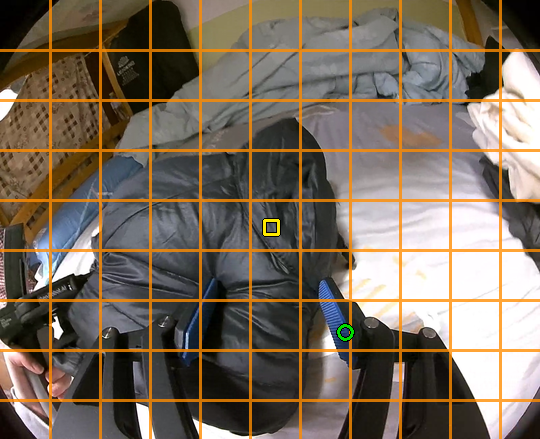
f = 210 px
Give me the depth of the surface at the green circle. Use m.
0.071
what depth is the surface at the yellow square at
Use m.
0.122
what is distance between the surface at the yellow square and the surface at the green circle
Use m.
0.072
